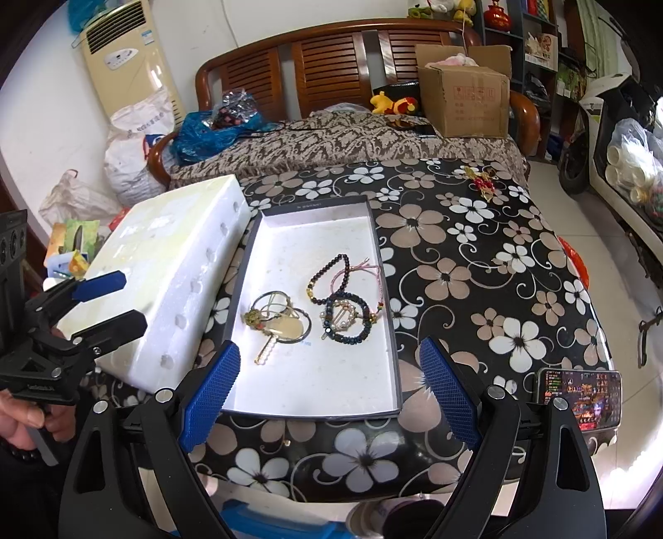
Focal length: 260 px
Depth comparison of point (336,116) and point (250,291): the farther is point (336,116).
Weighing point (168,155) against point (450,284) for camera distance, the nearer is point (450,284).
The z-distance from the camera to point (279,138) is 992 mm.
Relative to the camera, point (347,122) sits at a depth of 1027 mm.
The estimated depth of point (319,385) from the camera is 235 mm.
